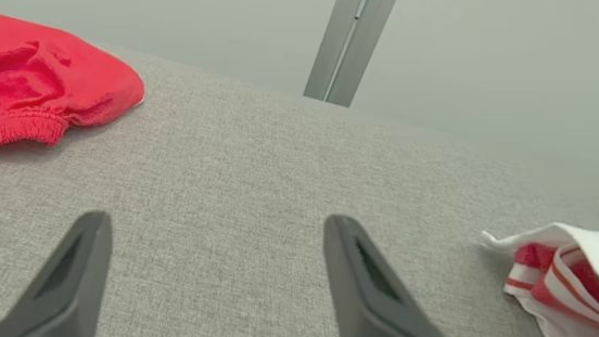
Does the point at (106,13) sit beyond the 0.4m mark from the camera? True or false?
=> True
What's the extra depth of the point at (491,180) beyond the point at (186,211) (meters)? Answer in a sentence.
=> From the camera, the point at (491,180) is more distant than the point at (186,211) by 0.162m.
Which has the larger distance to the camera, the point at (472,253) or the point at (236,279)? Answer in a sentence.
=> Seen from the camera, of the point at (472,253) and the point at (236,279) the further one is the point at (472,253).
Determine whether the point at (151,233) or the point at (352,118) is closer to the camera. Answer in a sentence.
=> Of the point at (151,233) and the point at (352,118), the one in front from the camera's view is the point at (151,233).
